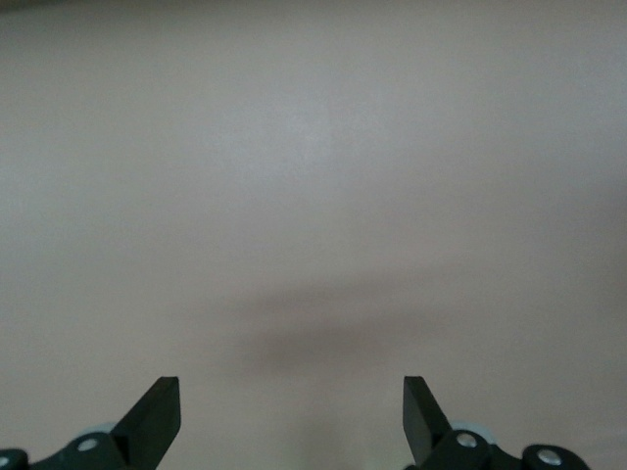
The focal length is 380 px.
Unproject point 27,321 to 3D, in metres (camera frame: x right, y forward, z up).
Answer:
(-0.506, 0.659, -0.144)

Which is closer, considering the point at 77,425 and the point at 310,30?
the point at 310,30

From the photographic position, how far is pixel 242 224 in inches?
25.00

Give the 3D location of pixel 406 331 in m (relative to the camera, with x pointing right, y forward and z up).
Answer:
(0.155, 0.655, -0.159)

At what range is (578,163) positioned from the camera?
2.023ft

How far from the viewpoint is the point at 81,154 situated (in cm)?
62.2

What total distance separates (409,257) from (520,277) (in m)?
0.195

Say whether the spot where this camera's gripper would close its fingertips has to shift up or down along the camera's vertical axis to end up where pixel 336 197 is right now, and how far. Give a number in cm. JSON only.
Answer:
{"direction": "up", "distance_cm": 13.1}

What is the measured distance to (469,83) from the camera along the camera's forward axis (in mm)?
603

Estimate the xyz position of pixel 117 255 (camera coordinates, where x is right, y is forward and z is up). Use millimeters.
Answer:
(-340, 643, -27)

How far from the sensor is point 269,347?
2.168ft

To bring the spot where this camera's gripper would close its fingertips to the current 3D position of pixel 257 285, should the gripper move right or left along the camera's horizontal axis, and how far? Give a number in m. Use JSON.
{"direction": "left", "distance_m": 0.091}

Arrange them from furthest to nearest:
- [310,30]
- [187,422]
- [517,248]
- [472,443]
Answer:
[187,422]
[517,248]
[310,30]
[472,443]

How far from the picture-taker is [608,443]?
677 millimetres

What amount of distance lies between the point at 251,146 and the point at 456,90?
341mm

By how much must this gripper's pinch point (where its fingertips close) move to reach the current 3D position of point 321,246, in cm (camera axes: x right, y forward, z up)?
(1.9, 47.4, 5.1)

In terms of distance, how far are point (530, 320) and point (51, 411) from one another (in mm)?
865

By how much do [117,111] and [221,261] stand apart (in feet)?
0.978

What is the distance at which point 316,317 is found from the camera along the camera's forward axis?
65.3cm

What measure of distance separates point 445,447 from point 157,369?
67.2cm

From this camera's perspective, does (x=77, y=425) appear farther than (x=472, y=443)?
Yes

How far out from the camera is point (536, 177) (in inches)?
24.42

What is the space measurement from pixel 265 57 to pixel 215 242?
31.0 centimetres

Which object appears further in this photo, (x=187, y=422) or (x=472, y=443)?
(x=187, y=422)

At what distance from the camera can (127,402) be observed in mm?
676

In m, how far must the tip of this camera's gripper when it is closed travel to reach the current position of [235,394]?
0.567

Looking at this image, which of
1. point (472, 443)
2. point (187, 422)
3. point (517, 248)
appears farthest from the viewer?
point (187, 422)
